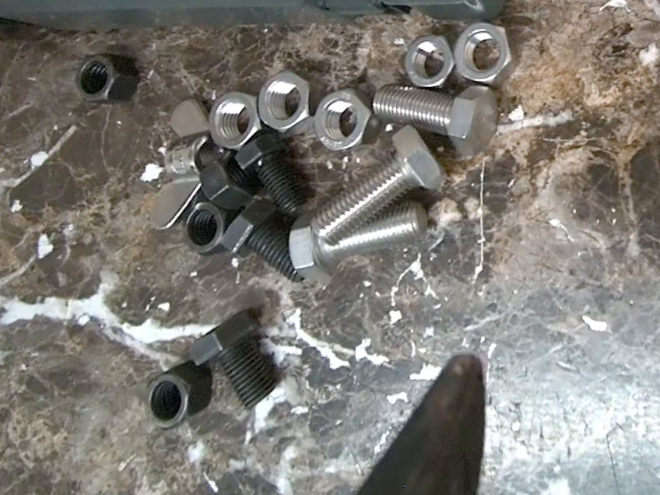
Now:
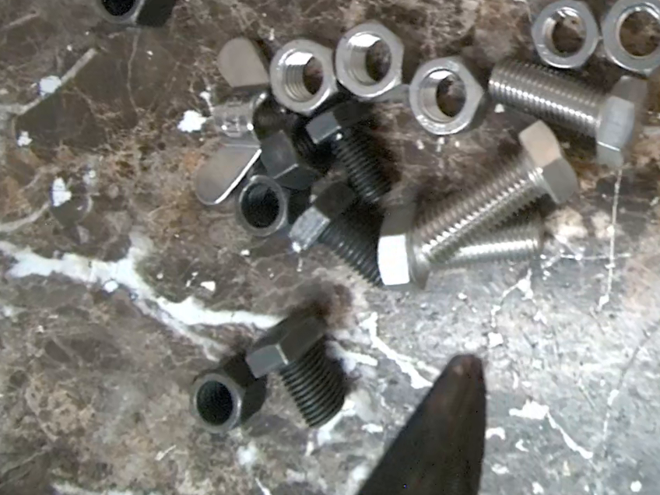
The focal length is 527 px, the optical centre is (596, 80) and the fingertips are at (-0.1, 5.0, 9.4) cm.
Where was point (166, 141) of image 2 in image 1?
[131, 191]
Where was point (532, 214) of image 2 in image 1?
[412, 203]
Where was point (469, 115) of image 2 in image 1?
[360, 132]
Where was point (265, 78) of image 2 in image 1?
[206, 126]
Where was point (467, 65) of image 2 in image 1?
[357, 94]
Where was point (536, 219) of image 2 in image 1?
[417, 208]
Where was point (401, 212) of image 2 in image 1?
[307, 213]
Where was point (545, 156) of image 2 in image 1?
[410, 151]
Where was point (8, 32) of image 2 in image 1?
[7, 121]
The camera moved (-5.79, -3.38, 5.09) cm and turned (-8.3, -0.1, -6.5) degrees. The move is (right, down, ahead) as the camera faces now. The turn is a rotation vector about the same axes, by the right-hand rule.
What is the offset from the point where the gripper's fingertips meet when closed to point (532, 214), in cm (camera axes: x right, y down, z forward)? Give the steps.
Same point in image 1: (412, 203)
Lens distortion: small
With the camera's turn undone = (412, 203) rotated by (8.3, 0.1, 6.5) degrees = (408, 104)
Parallax in x = 408 - 532 = -124 px
Pixels from centre = 408 - 596 = -188 px
Depth = (focal length * move right - pixels from centre * move ahead) / parallax = (527 * (-5.79) - (-188) * 5.09) / (-124) = (-3051.33 - (-956.92)) / (-124) = -2094.41 / (-124) = 16.9 cm
Right of the camera ~ -2.0 cm
Down from the camera ~ 4.0 cm
From the fingertips = (right, down, depth) - fingertips = (-2.0, 4.0, 16.9) - (-0.1, 5.0, 9.4) = (-1.9, -1.0, 7.5) cm
Would the fingertips close on that exact spot? no
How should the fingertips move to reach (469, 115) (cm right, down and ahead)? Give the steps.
Same point in image 1: (360, 132)
Lens distortion: small
With the camera's turn undone = (360, 132) rotated by (8.3, 0.1, 6.5) degrees = (361, 29)
Parallax in x = 361 - 469 = -108 px
Pixels from centre = 361 - 596 = -235 px
Depth = (focal length * move right - pixels from centre * move ahead) / parallax = (527 * (-5.79) - (-235) * 5.09) / (-108) = (-3051.33 - (-1196.15)) / (-108) = -1855.18 / (-108) = 17.2 cm
Right of the camera = (x - centre x) * depth / focal length = (469 - 596) * 17.2 / 527 = -4.1 cm
Down from the camera = (y - centre y) * depth / focal length = (115 - 80) * 17.2 / 527 = 1.1 cm
From the fingertips = (right, down, depth) - fingertips = (-4.1, 1.1, 17.2) - (-0.1, 5.0, 9.4) = (-4.0, -3.9, 7.8) cm
Would the fingertips close on that exact spot? no
